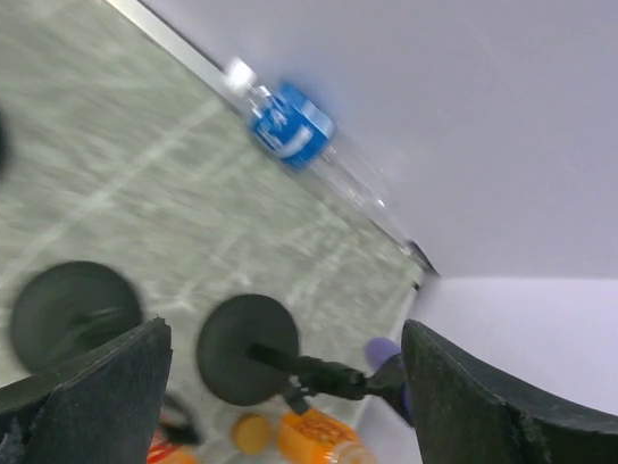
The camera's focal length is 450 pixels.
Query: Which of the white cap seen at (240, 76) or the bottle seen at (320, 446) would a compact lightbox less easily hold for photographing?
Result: The bottle
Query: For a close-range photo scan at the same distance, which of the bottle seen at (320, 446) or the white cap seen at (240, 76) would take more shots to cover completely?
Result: The bottle
